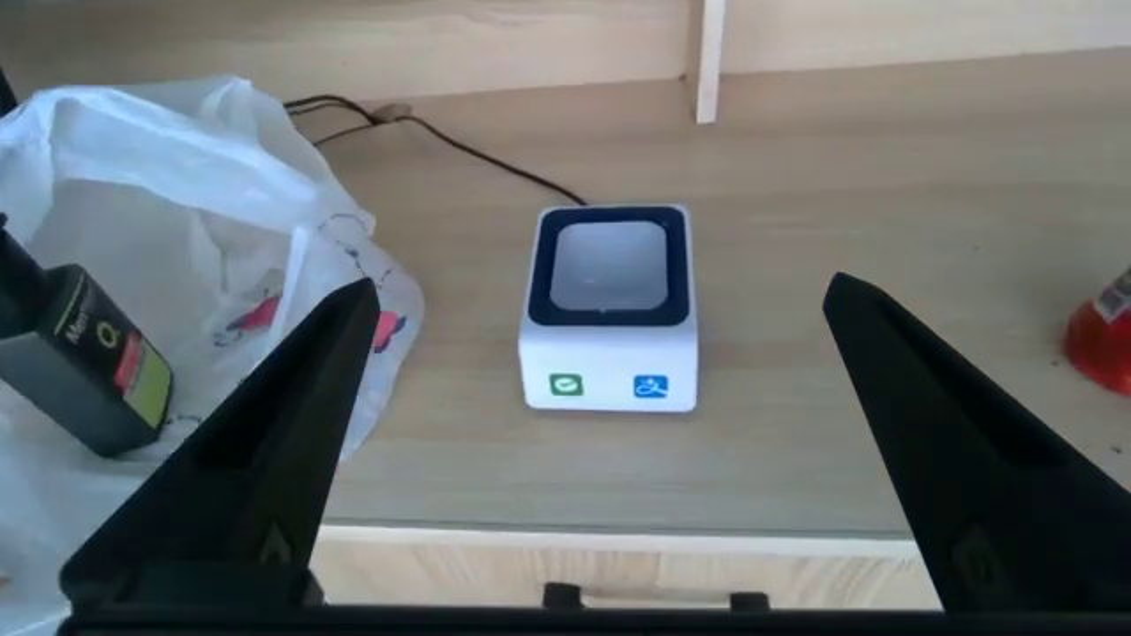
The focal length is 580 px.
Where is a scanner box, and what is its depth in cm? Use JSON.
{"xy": [610, 327], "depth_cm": 29.9}
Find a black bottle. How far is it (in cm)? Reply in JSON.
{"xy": [89, 354], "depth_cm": 30.9}
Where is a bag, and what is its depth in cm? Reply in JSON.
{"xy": [195, 159], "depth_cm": 37.8}
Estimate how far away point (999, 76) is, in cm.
55.0
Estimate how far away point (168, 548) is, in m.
0.06
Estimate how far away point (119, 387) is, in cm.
32.6
